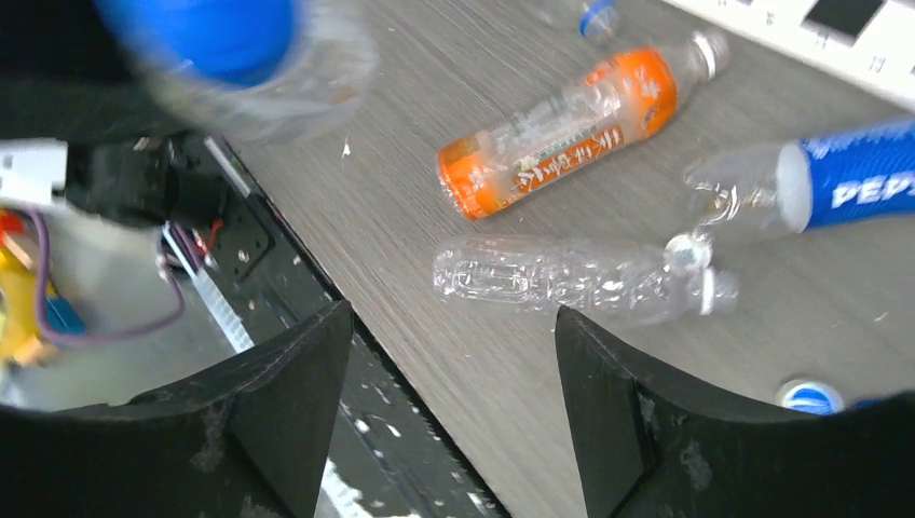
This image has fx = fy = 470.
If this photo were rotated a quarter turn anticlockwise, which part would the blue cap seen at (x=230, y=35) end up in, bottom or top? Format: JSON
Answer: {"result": "bottom"}
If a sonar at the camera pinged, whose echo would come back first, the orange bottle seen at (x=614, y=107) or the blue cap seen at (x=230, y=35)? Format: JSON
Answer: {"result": "the blue cap"}
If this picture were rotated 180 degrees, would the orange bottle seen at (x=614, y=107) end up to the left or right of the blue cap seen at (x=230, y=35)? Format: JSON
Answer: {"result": "left"}
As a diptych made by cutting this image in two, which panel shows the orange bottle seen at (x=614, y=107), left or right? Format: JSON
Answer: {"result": "right"}
